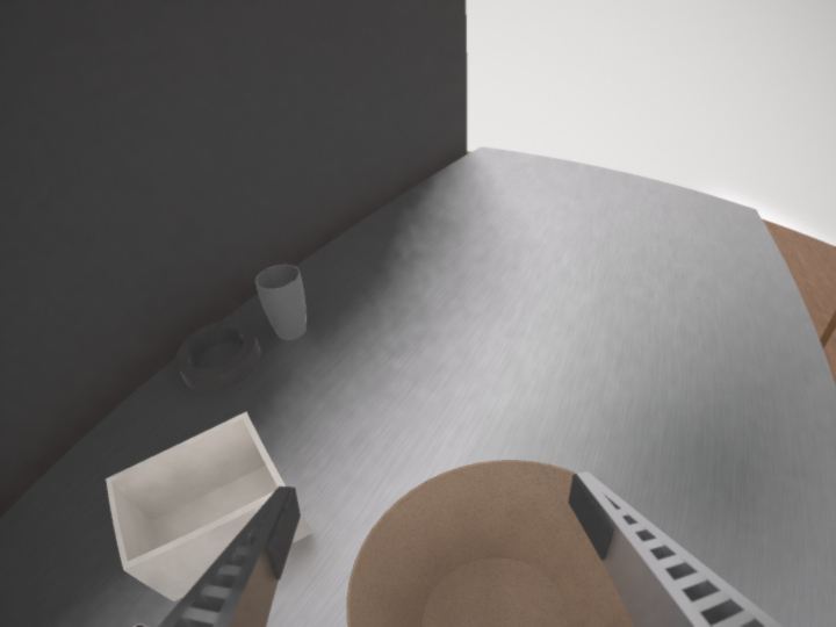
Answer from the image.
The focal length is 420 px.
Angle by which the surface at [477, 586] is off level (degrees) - 0°
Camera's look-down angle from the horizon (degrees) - 37°
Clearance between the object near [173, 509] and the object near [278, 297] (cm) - 17.3 centimetres
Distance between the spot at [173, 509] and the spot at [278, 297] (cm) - 26.0 centimetres
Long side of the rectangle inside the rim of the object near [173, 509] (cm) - 13.2 centimetres
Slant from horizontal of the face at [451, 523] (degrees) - 65°
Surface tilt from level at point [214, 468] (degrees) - 90°
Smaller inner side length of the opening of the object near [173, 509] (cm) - 7.9 centimetres
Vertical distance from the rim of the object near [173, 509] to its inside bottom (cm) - 7.0 centimetres
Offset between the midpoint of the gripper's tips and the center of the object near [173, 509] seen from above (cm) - 19.8 centimetres
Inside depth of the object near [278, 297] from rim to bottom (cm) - 7.9 centimetres
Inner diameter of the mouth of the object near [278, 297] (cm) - 5.3 centimetres
